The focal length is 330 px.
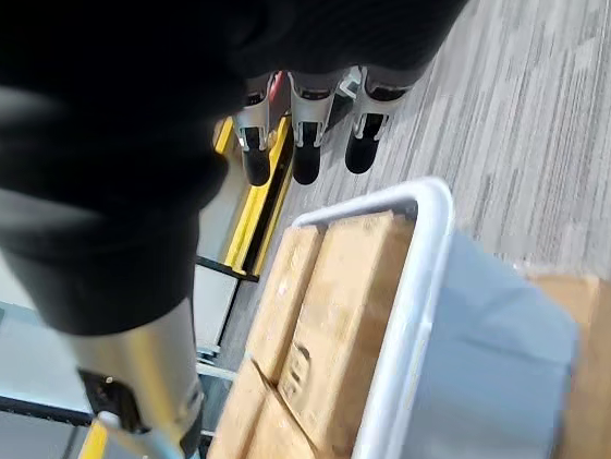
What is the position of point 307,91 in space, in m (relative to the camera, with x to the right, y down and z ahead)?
(0.001, -0.052, 0.124)

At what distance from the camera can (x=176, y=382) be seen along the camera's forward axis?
0.321 ft

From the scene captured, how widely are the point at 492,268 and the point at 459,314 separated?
0.202 ft

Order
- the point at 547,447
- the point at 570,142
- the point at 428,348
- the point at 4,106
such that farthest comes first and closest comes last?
the point at 570,142 > the point at 547,447 > the point at 428,348 > the point at 4,106

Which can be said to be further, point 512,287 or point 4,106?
point 512,287

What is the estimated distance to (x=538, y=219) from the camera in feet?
2.389

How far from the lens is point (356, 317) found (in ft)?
1.151

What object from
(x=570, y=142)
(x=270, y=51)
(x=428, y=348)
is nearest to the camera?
(x=270, y=51)

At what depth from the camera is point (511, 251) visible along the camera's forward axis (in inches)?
29.87

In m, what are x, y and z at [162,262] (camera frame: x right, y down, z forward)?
(-0.030, 0.007, 0.066)

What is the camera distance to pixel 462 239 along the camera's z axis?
31.4 cm

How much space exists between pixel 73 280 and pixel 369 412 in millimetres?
282

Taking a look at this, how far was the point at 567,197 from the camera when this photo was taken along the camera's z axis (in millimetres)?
686

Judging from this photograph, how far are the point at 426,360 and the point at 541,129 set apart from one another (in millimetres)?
765

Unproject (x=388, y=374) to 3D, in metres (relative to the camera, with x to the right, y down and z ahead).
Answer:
(0.071, 0.125, 0.287)

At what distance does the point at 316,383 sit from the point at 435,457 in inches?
4.97

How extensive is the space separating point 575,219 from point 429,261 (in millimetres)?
545

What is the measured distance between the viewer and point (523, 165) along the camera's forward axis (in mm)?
817

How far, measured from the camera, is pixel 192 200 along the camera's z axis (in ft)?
0.206

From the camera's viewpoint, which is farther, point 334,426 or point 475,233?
point 475,233

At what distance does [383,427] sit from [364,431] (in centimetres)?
1.7

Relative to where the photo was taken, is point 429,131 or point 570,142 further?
point 429,131

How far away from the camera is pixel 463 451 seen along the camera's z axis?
12.08 inches
